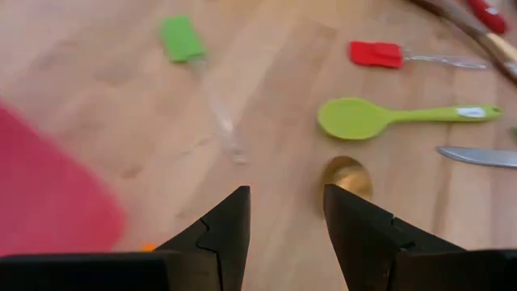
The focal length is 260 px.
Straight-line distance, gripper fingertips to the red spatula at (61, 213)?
I'd put it at 0.175 m.
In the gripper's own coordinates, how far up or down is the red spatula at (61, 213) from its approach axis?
Shift 0.053 m down.
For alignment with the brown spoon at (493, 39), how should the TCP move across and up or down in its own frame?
Go 0.275 m right and 0.073 m up.
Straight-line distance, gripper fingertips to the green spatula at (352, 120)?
I'd put it at 0.156 m.
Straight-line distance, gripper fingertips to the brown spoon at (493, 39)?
I'd put it at 0.379 m.
